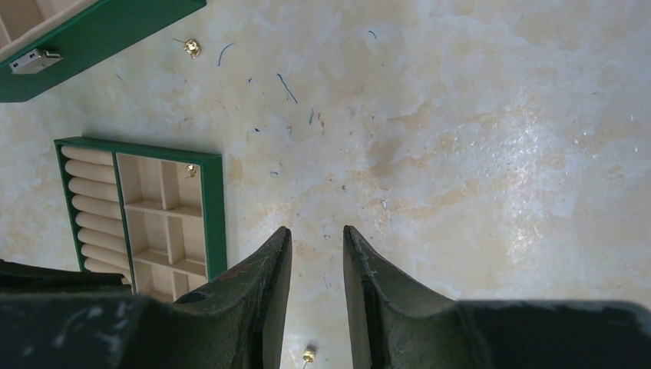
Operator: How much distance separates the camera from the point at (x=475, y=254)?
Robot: Around 21.8 centimeters.
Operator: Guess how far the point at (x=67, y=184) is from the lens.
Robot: Around 29.8 centimeters.
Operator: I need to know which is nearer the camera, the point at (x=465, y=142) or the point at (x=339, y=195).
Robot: The point at (x=465, y=142).
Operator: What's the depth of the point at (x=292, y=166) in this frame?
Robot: Around 24.4 centimeters.
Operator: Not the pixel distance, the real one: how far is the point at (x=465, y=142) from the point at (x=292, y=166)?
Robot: Around 11.8 centimeters.
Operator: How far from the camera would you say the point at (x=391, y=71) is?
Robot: Around 20.4 centimeters.
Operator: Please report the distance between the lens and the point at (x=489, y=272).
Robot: Around 21.8 centimeters.
